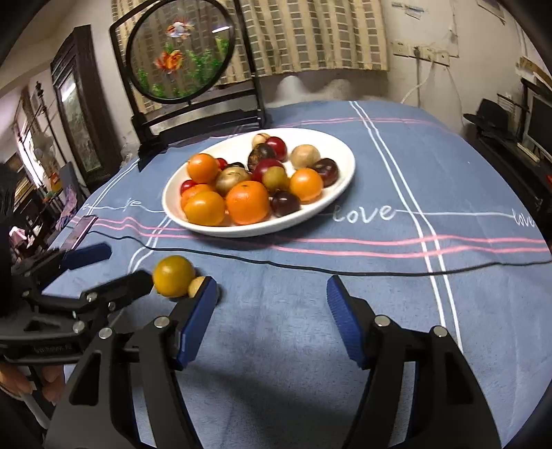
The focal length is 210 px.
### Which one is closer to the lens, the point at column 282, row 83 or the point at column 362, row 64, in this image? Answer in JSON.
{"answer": "point at column 362, row 64"}

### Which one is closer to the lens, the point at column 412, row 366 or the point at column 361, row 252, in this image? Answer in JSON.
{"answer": "point at column 412, row 366"}

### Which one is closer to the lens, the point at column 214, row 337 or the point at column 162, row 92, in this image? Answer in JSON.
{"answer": "point at column 214, row 337"}

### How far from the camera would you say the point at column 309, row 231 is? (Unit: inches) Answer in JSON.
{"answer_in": 8.0}

